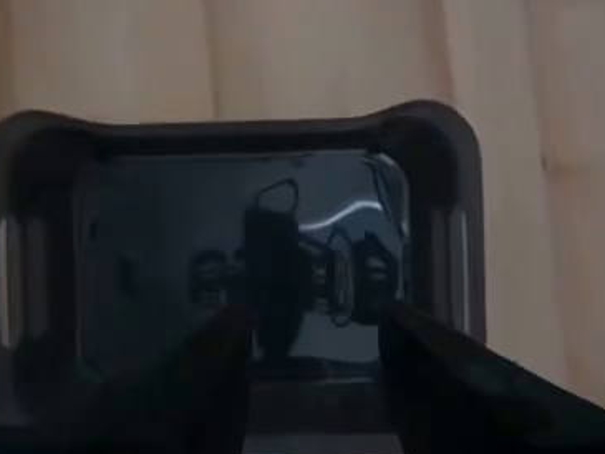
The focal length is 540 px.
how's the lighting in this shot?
it's pretty dim, with the lower part of the picture mostly lost in shadow.

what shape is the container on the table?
a rectangle with rounded corners

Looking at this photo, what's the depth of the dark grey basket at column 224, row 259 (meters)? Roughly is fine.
0.31

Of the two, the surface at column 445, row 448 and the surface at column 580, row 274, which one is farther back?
surface at column 580, row 274

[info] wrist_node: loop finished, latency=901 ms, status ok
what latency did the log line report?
901 ms

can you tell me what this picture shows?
a dark, shiny plastic tray sits on a light wooden surface, seen from above with dark gripper fingers at the bottom edge.

